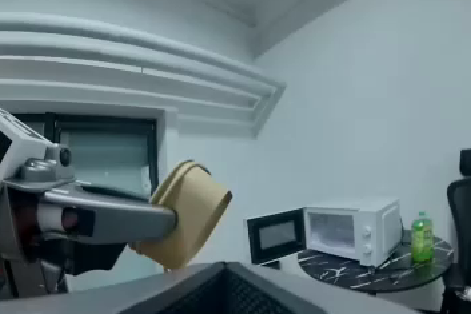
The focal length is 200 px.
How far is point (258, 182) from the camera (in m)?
2.206
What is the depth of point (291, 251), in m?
0.998
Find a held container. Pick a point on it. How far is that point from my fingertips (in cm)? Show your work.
Where the fingertips would meet: pixel (216, 255), depth ~ 10.7 cm
Held container: pixel (191, 197), depth ~ 17.4 cm
Forward = object depth - fingertip depth = 17.4 - 10.7 = 6.7 cm
Right of the fingertips ~ -2.6 cm
Down from the fingertips ~ -2.1 cm
Straight-line distance = sqrt(forward**2 + right**2 + down**2) = sqrt(6.7**2 + (-2.6)**2 + (-2.1)**2) = 7.5 cm
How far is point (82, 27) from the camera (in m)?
0.870
